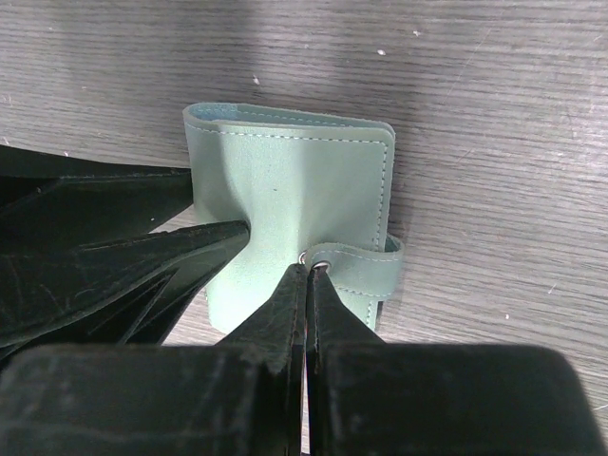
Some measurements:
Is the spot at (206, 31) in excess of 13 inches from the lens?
no
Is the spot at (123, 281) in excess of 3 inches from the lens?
yes
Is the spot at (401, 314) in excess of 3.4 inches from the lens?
yes
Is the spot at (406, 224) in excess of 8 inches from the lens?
no
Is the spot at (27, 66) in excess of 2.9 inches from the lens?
yes
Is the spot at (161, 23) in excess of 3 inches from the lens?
yes
